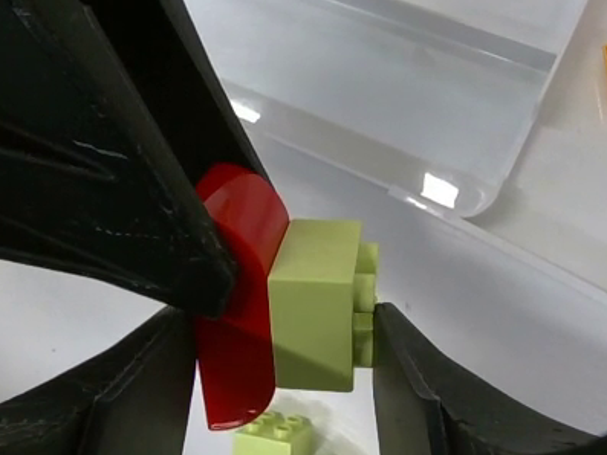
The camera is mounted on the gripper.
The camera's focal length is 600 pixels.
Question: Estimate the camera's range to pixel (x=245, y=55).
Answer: 13.1 inches.

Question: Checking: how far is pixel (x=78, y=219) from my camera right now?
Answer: 4.9 inches.

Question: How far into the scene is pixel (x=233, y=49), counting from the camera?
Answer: 13.2 inches.

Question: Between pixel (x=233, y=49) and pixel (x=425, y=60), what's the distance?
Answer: 4.2 inches.

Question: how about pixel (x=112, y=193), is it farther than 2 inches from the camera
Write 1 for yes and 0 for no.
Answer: 1

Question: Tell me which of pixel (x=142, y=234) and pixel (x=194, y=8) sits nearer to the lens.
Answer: Pixel (x=142, y=234).

